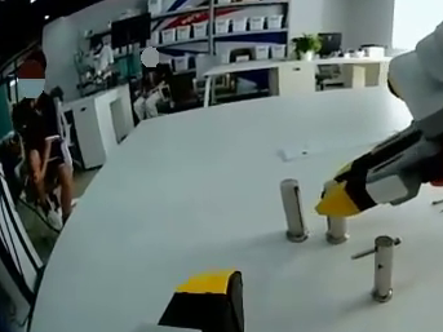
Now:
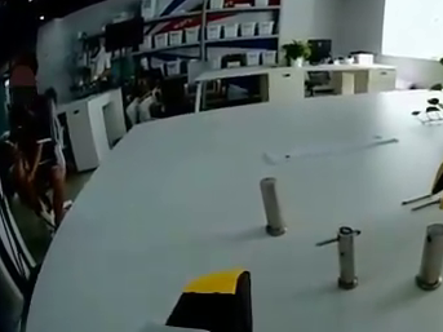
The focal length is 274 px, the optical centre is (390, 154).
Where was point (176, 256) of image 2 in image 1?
[186, 264]
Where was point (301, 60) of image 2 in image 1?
[311, 53]
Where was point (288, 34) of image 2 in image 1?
[298, 27]
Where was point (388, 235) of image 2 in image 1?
[415, 239]
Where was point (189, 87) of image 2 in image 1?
[197, 82]
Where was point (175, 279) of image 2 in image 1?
hidden
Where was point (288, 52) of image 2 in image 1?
[298, 45]
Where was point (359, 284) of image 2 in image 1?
[392, 295]
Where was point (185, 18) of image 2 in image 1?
[192, 13]
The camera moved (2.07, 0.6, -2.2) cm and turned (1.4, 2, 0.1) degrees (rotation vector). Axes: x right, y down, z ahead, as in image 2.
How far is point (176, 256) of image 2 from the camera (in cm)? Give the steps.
In image 1: (186, 264)
Lens distortion: too large to triangulate
Depth: about 21.9 cm
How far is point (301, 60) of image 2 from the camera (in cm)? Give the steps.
In image 1: (311, 53)
Lens distortion: too large to triangulate
Depth: about 313.9 cm
